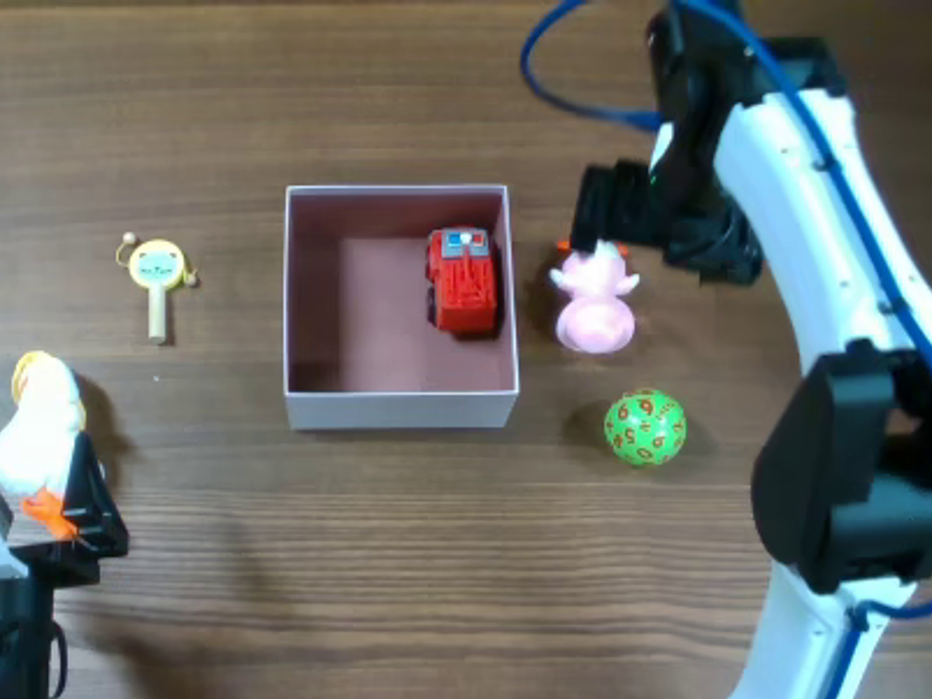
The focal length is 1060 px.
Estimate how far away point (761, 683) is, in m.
0.642
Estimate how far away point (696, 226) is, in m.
0.744
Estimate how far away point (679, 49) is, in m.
0.701
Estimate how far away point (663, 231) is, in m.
0.764
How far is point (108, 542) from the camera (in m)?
0.719
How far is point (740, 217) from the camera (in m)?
0.780
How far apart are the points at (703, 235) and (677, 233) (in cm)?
2.1
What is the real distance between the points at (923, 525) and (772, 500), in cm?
7.0
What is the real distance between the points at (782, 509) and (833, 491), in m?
0.041
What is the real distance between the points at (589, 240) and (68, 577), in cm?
45.2
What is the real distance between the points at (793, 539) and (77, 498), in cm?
43.2
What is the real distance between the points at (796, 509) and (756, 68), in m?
0.256
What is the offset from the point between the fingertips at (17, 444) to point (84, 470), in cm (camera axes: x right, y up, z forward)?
5.7, -1.6, -3.7
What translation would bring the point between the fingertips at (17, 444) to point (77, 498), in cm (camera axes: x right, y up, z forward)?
5.8, -3.3, -5.9
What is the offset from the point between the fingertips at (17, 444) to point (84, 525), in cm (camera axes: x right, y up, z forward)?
6.0, -5.3, -4.8
